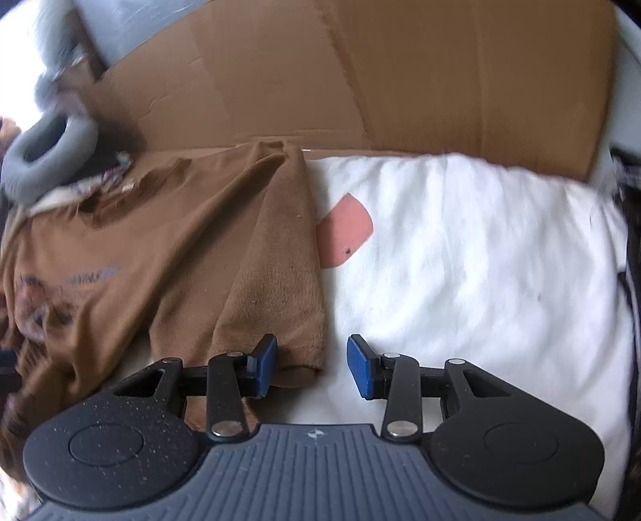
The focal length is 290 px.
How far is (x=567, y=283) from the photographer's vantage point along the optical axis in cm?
12.9

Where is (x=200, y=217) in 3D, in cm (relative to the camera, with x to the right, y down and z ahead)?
(-9.3, -4.0, 22.9)

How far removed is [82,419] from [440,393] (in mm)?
103

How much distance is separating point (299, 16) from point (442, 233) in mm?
234

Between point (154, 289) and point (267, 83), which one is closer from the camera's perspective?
point (154, 289)

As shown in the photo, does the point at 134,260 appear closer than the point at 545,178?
No

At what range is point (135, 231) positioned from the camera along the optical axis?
0.293 meters

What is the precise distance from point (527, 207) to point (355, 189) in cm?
13.2

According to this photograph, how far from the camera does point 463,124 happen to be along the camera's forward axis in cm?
22.1

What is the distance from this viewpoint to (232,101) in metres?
0.348

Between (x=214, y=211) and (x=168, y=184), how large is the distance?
152 mm

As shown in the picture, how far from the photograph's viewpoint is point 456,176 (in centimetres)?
19.8

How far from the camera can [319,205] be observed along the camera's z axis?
0.749 ft

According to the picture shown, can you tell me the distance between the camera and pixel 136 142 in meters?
0.557

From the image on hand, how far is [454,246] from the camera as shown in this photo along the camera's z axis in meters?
0.169

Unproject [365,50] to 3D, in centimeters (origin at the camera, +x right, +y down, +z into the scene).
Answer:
(4.3, -18.6, 20.5)

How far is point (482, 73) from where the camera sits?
16.9 centimetres

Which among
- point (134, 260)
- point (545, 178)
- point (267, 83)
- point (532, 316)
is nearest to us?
point (532, 316)

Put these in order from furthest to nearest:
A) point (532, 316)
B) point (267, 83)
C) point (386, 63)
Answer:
point (267, 83) > point (386, 63) > point (532, 316)

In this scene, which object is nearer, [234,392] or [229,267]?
[234,392]

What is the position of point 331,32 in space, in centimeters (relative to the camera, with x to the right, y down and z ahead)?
(1.4, -20.8, 20.5)

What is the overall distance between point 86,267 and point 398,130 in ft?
1.252

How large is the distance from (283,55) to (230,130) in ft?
0.560
